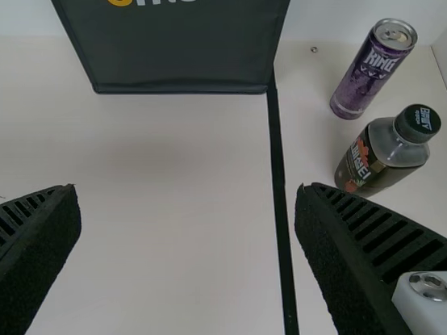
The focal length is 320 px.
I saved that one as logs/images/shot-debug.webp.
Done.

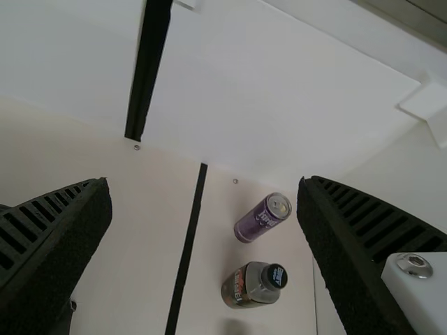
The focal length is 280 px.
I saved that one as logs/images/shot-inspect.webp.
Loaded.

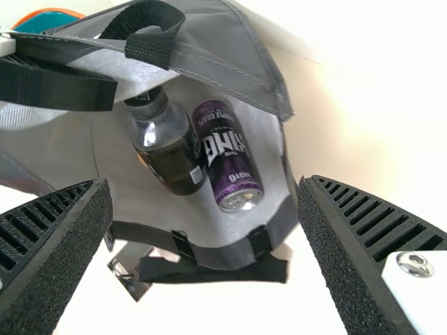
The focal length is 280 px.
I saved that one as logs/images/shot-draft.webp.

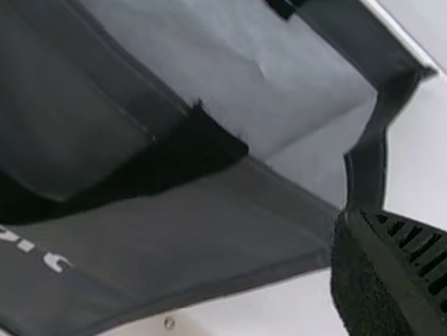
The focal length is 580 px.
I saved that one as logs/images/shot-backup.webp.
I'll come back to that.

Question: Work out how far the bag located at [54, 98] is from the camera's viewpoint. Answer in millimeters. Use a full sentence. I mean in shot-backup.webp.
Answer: The distance from the camera to the bag located at [54, 98] comes out to 232 millimetres.

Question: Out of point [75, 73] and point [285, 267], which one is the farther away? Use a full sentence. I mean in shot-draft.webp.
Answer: Checking point [75, 73] against point [285, 267], the farther from the camera turns out to be point [285, 267].

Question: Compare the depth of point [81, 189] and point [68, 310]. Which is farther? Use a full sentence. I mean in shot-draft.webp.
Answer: Of point [81, 189] and point [68, 310], the camera is farther from point [68, 310].

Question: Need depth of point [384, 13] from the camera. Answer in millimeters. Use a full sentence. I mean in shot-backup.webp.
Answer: Point [384, 13] lies at roughly 333 millimetres from the camera.

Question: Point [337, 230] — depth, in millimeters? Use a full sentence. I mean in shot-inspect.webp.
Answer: In camera coordinates, point [337, 230] has a depth of 80 millimetres.

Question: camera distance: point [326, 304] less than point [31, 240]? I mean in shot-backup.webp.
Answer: no

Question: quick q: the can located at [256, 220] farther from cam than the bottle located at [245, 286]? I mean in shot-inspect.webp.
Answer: yes

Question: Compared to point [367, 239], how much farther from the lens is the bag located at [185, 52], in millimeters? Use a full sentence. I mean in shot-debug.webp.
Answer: The distance from the camera to the bag located at [185, 52] minus the distance to point [367, 239] comes out to 365 millimetres.

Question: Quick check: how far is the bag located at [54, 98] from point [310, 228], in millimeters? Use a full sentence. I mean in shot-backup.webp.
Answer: The vector from the bag located at [54, 98] to point [310, 228] has a length of 120 millimetres.

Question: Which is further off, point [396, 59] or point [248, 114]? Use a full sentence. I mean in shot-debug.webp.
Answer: Of point [396, 59] and point [248, 114], the camera is farther from point [248, 114].

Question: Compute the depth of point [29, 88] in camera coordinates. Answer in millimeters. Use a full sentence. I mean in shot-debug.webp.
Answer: The distance between the lens and point [29, 88] is 522 millimetres.

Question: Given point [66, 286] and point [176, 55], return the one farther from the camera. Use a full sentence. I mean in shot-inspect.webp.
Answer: Checking point [66, 286] against point [176, 55], the farther from the camera turns out to be point [176, 55].

